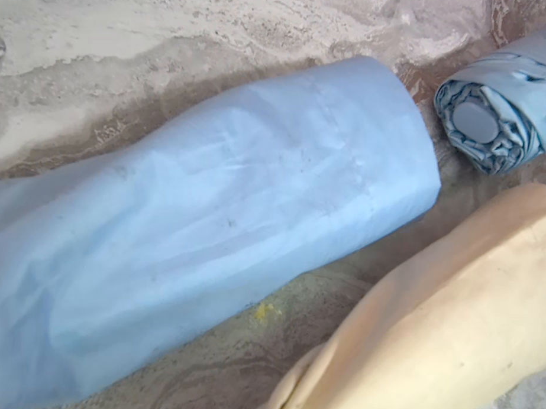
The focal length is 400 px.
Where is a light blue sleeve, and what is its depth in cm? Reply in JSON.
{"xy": [115, 252], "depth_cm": 10.2}
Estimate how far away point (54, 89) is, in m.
0.153
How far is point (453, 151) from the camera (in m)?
0.215
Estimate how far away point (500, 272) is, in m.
0.127
